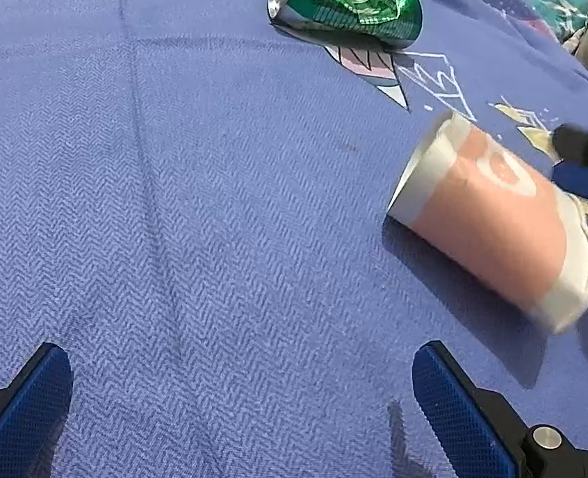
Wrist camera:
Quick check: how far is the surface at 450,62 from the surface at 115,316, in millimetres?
325 millimetres
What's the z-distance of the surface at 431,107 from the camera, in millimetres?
259 millimetres
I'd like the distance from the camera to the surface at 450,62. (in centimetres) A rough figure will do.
32 centimetres
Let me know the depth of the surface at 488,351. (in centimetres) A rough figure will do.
15 centimetres
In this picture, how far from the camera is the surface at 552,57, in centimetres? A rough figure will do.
45 centimetres
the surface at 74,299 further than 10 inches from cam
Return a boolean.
false
